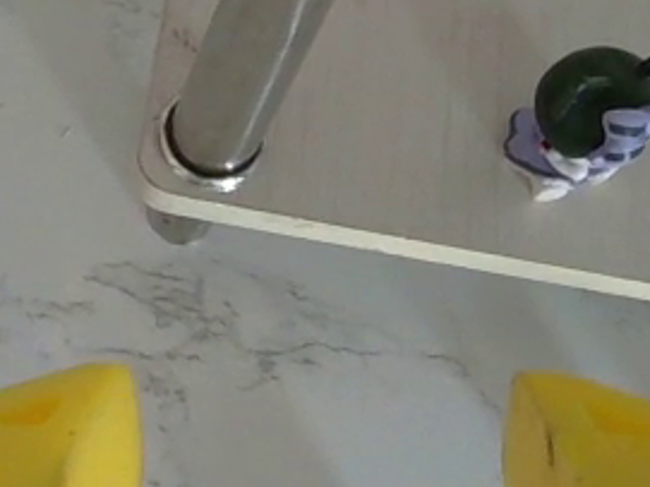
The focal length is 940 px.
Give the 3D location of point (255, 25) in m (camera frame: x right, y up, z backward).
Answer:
(-0.014, 0.044, -0.186)

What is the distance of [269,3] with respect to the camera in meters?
0.177

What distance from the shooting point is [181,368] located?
12.05 inches

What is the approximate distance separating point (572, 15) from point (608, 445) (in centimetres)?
26.0

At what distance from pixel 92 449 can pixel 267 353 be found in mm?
236

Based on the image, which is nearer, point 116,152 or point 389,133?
point 389,133

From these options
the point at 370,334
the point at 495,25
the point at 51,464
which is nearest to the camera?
the point at 51,464

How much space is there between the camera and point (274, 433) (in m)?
0.309

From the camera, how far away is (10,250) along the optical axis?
11.82 inches

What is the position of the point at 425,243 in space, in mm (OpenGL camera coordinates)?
(29, 1, -272)

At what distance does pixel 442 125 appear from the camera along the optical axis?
0.283 m

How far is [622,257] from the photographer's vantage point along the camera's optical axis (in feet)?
0.949

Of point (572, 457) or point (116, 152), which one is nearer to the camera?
point (572, 457)

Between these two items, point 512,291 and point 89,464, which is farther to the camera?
point 512,291

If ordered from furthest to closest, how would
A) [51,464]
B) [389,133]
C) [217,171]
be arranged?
1. [389,133]
2. [217,171]
3. [51,464]

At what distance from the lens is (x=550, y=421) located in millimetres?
81

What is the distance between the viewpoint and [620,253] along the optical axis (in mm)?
290

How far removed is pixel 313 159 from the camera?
0.879ft

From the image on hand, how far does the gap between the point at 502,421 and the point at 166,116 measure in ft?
0.531

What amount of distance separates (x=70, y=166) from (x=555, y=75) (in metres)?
0.161

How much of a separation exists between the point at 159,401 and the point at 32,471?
0.234m

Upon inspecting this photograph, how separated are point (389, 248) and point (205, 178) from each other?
60 millimetres

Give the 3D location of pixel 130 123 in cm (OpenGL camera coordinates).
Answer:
(-6.8, 4.2, -32.4)
